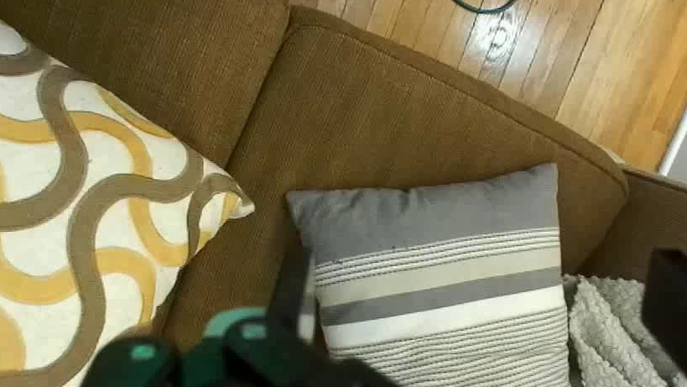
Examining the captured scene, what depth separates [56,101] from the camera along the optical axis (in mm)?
515

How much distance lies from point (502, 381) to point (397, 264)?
0.592 ft

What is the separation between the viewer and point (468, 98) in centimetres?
76.1

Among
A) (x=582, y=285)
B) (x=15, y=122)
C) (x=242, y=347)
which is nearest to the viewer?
(x=242, y=347)

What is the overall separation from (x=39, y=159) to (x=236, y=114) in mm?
255

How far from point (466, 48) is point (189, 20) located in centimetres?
74.4

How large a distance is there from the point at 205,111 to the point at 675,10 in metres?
1.175

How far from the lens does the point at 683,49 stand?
4.597 feet

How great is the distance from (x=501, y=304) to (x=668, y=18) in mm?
1008

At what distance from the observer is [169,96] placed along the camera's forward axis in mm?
665

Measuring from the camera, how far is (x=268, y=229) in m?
0.738

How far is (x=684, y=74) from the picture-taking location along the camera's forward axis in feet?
4.657

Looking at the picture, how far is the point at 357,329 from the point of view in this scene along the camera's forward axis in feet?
2.268

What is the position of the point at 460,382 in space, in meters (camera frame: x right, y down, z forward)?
(0.132, 0.212, 0.684)

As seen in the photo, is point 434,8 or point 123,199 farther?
point 434,8

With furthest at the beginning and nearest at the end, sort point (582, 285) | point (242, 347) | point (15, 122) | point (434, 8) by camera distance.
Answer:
point (434, 8)
point (582, 285)
point (15, 122)
point (242, 347)

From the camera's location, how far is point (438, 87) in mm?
748

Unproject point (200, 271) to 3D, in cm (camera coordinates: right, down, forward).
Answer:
(-16.9, 9.3, 73.4)

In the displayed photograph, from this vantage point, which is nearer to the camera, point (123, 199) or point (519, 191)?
point (123, 199)

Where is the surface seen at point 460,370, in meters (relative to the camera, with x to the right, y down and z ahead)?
(0.132, 0.200, 0.686)

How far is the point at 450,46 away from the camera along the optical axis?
4.098 feet

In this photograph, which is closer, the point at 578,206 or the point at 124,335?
the point at 124,335

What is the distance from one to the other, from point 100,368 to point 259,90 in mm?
632
